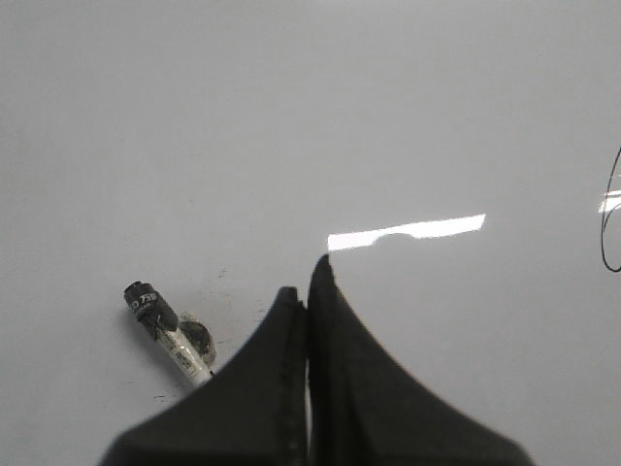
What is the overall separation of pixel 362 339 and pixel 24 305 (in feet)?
1.116

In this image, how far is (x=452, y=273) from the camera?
1.183 ft

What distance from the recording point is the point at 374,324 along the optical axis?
35.5cm

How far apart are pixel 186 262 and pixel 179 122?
10.8 cm

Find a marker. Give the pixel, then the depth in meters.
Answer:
[166, 329], 0.325 meters

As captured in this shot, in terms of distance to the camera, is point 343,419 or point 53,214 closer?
point 343,419

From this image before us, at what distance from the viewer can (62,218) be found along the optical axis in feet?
1.177

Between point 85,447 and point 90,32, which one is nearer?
point 85,447

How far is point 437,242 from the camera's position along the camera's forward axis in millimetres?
364

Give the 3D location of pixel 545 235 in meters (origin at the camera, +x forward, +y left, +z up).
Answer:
(0.363, -0.178, -0.018)

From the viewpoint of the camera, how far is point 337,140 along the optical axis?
0.372m

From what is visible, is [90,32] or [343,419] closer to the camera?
[343,419]

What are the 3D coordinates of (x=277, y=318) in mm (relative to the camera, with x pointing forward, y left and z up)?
(104, 7, -23)

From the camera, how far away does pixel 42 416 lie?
339 millimetres

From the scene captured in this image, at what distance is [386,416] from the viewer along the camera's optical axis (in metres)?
0.065

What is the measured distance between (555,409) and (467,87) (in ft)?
0.813

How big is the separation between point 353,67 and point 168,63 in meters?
0.146

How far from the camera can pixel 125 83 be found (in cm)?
37.3
